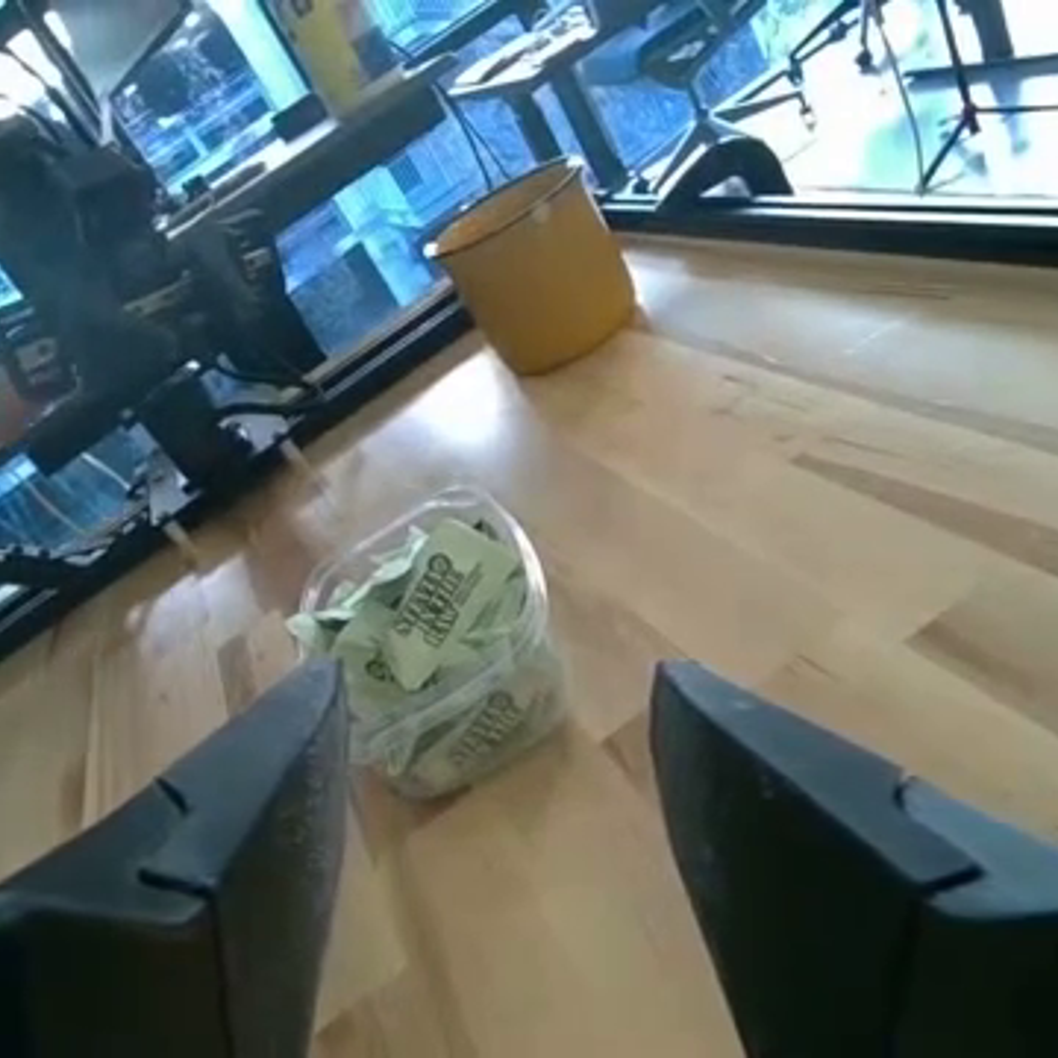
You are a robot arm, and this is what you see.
What width must the gripper clear to close on the container at (527, 251)?
(1) 2.2cm (2) 3.6cm (3) 9.6cm (4) 5.9cm
=> (3) 9.6cm
